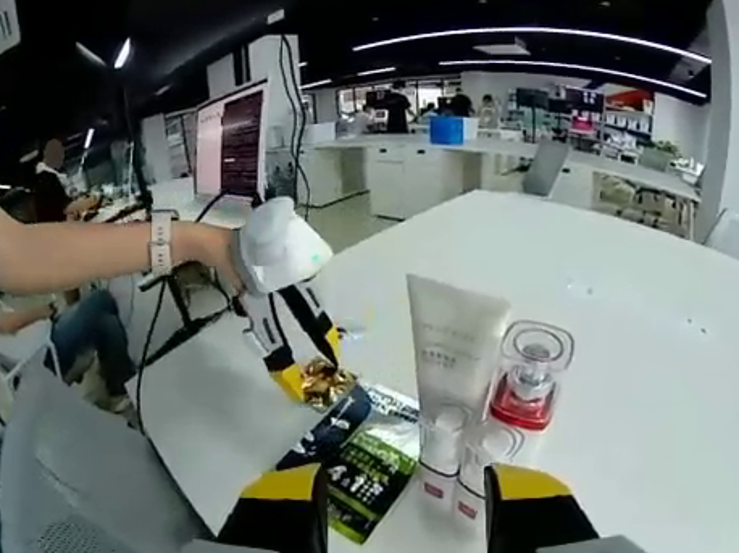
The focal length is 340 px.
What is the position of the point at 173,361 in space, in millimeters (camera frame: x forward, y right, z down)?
(435, -296, 116)

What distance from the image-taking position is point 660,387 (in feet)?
0.909

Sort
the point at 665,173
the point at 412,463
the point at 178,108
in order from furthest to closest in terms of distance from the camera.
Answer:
the point at 178,108 > the point at 665,173 > the point at 412,463

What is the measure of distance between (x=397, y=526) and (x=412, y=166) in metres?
2.817

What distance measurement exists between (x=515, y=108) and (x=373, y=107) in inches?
88.45

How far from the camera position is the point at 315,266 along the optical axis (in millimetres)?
287

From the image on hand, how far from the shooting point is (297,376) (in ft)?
1.093

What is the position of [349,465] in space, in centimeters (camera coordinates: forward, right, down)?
(26.7, -2.1, 16.5)

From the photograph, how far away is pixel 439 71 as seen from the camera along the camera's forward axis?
5138 millimetres

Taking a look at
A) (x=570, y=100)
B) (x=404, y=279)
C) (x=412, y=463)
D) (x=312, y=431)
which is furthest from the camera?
(x=570, y=100)

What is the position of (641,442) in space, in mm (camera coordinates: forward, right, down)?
(225, 266, 158)

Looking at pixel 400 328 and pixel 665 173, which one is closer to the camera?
pixel 400 328

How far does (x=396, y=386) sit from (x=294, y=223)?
0.203 metres

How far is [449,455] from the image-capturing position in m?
0.171

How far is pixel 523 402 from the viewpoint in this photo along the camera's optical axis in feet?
0.529

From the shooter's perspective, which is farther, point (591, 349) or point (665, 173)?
point (665, 173)

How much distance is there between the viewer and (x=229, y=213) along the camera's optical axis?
0.594 m

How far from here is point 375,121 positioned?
4243mm

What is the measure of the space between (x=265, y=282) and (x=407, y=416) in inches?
7.32

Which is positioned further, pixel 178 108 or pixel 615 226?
pixel 178 108

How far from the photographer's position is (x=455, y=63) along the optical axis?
499.1cm

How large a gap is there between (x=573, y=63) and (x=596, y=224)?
540.9 cm

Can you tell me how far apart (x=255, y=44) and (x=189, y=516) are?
4.537m
